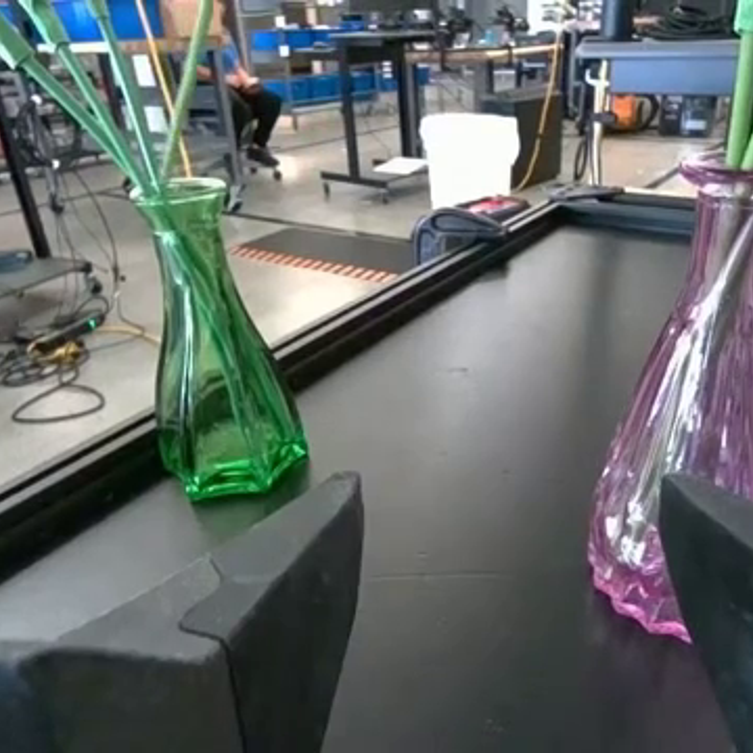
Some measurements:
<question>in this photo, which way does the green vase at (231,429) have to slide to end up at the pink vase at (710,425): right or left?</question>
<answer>right</answer>
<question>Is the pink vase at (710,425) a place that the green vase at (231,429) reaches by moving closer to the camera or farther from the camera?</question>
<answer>closer</answer>
